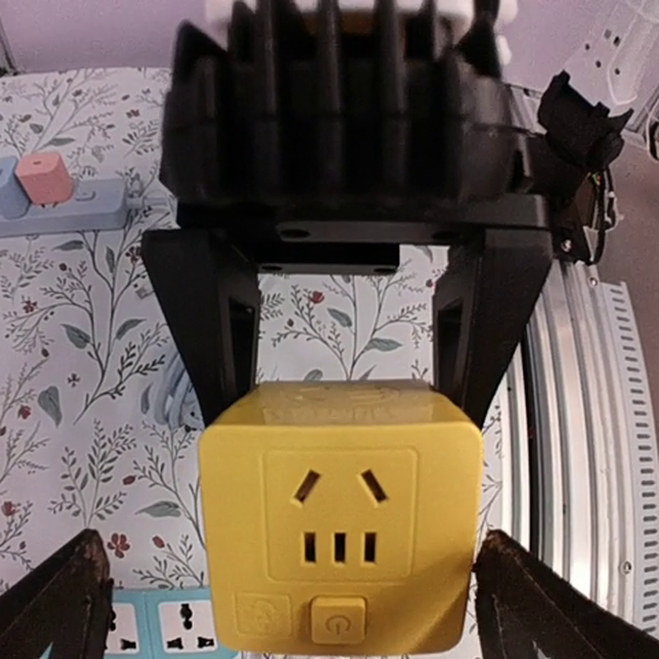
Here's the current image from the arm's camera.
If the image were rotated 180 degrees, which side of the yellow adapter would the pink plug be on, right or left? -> Right.
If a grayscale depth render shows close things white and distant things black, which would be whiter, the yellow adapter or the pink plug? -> The yellow adapter.
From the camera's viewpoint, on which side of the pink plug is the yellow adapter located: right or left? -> Right.
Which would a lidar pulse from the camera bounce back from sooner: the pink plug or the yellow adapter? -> The yellow adapter.
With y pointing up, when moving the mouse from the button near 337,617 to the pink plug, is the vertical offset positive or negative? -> Positive.
